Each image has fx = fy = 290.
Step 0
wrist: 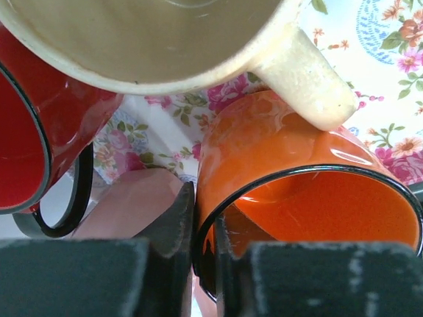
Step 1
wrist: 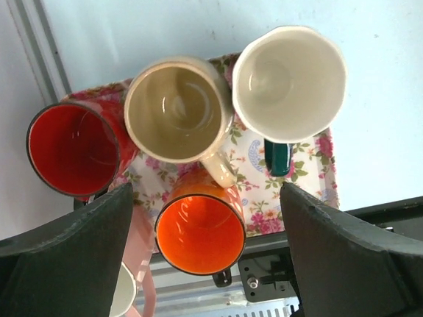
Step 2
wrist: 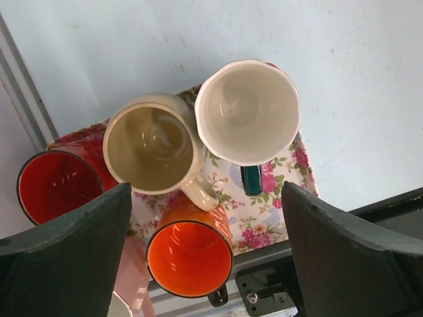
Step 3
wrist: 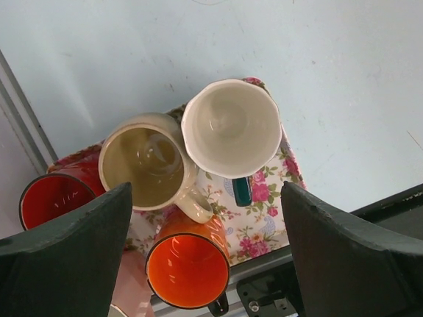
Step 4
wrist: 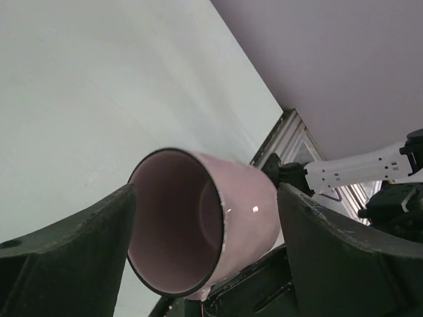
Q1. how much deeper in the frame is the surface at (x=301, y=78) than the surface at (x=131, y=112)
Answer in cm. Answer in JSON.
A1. {"result_cm": 30}

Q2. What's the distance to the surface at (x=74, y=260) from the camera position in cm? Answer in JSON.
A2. {"result_cm": 8}

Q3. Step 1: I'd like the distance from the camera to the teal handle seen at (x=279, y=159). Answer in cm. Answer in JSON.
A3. {"result_cm": 24}

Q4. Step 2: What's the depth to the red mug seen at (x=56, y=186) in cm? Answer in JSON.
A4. {"result_cm": 32}

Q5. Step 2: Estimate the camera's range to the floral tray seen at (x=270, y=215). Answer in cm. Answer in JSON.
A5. {"result_cm": 36}

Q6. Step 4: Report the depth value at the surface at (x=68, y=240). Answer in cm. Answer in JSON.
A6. {"result_cm": 8}

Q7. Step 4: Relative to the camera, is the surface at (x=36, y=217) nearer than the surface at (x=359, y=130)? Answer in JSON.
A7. {"result": true}

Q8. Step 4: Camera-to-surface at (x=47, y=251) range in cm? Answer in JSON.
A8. {"result_cm": 7}

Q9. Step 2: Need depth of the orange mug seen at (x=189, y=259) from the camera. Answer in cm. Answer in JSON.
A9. {"result_cm": 34}

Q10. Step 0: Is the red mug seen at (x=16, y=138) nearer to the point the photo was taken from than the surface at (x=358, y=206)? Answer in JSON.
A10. {"result": false}

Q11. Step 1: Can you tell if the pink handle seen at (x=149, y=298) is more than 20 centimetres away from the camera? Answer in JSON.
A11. {"result": true}

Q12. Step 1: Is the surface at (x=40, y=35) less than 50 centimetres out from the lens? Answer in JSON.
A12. {"result": true}

